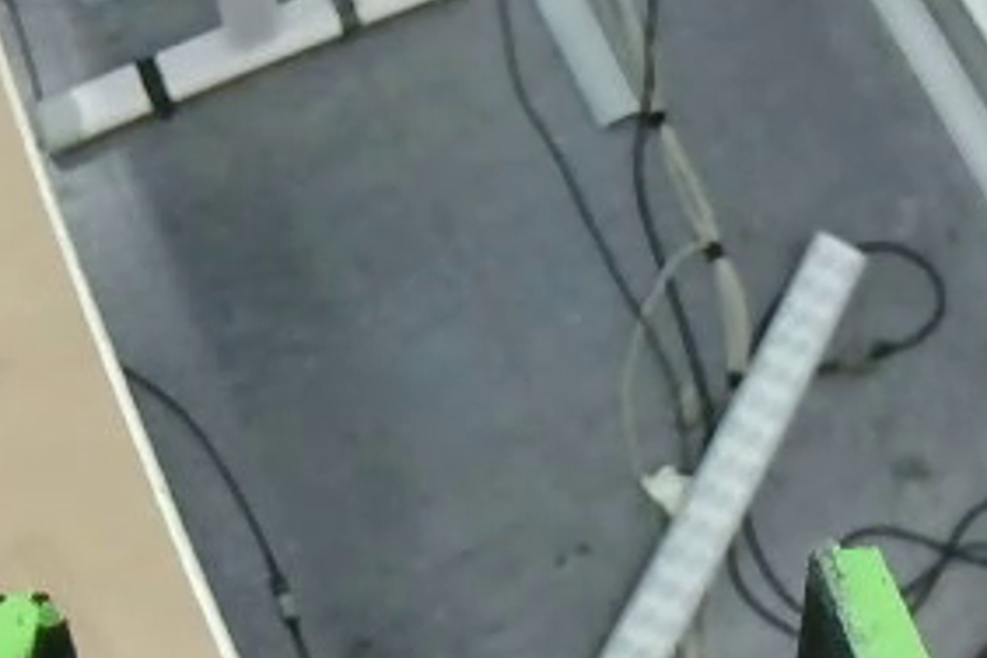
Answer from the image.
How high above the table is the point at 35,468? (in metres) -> 0.000
